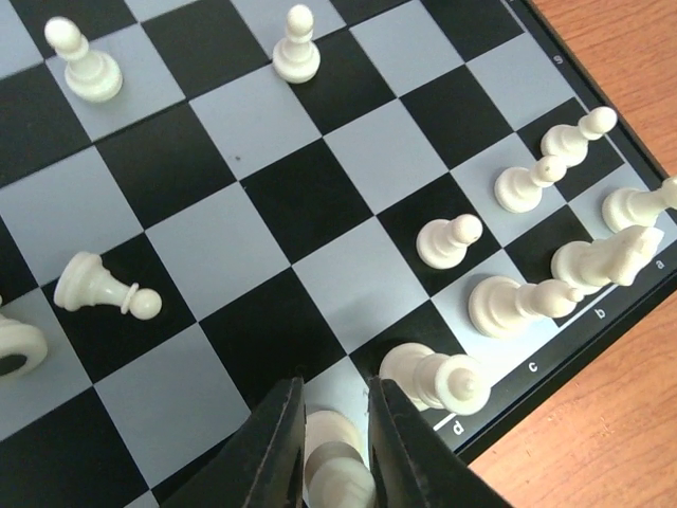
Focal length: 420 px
**Question:** How far does point column 384, row 199 lie from the point of view of this shot, in centimetres? A rough figure will do. Tell me briefly.
**Answer:** Close to 14cm.

**Question:** Depth of point column 658, row 448 from the viewer, in centimetres? A rough figure will do. Tell me briefly.
**Answer:** Roughly 15cm.

**Question:** How far apart, point to point, are point column 164, row 367 and point column 158, row 215, in centimetres? A rough figure will do. Tell me briefly.
**Answer:** That's roughly 4cm.

**Question:** Tell me the distance between the camera and point column 164, row 367. Give it in centimetres. A rough figure will do. Tell me briefly.
**Answer:** Around 11cm.

**Question:** Need depth of point column 570, row 130 from the camera. Give it in centimetres. A rough figure will do. Tell me briefly.
**Answer:** Roughly 14cm from the viewpoint.

**Question:** What's the depth to point column 618, row 322, in centimetres? A rough figure will do. Tell me briefly.
**Answer:** Around 14cm.

**Question:** How much distance separates the camera from point column 158, row 215, in centimetres? A rough figure will do. Tell me briefly.
**Answer:** About 12cm.

